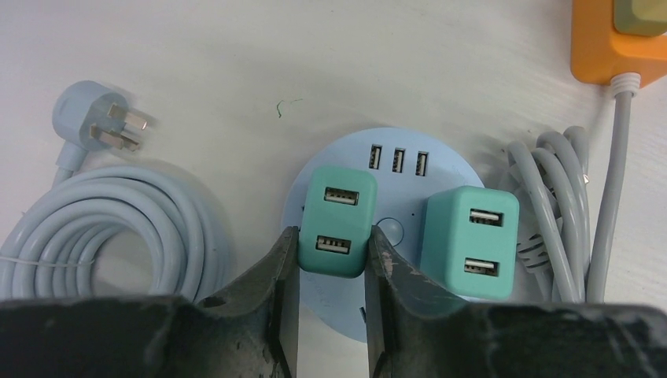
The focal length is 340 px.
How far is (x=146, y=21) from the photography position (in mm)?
215

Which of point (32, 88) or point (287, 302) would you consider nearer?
point (287, 302)

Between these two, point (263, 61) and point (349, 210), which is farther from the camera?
point (263, 61)

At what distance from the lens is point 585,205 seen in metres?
0.159

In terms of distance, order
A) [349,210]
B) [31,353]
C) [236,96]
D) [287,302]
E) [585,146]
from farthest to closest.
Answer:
[236,96], [585,146], [349,210], [287,302], [31,353]

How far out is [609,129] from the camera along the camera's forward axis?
0.674 feet

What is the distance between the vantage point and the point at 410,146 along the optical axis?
0.171 metres

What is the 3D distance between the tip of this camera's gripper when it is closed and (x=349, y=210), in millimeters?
30

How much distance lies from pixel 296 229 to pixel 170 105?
13.2cm

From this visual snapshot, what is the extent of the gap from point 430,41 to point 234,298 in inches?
7.85

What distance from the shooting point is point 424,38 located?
21.4 cm

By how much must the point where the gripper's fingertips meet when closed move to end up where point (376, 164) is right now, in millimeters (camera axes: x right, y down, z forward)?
(21, -31, 20)

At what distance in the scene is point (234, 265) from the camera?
0.637 ft

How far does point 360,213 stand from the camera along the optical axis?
4.83 inches

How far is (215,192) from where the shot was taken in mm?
200

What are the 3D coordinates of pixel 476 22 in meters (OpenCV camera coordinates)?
(0.088, -0.107, 0.215)

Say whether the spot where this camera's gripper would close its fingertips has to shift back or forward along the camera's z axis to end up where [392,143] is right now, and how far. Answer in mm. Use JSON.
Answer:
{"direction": "forward", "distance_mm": 22}

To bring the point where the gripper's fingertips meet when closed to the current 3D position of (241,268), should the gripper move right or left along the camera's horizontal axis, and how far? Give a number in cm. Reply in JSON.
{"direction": "left", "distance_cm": 5.4}

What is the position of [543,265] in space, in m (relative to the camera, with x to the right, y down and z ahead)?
(0.104, 0.039, 0.173)

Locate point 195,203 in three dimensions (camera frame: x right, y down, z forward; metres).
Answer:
(-0.075, 0.007, 0.178)

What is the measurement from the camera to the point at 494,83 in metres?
0.210

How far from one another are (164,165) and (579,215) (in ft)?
0.731

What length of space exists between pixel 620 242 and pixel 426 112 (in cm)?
13.6

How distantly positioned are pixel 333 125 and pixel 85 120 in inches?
5.19

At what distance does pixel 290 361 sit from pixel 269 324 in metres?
0.035

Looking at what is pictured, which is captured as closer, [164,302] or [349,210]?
[164,302]

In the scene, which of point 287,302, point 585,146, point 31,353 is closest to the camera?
point 31,353
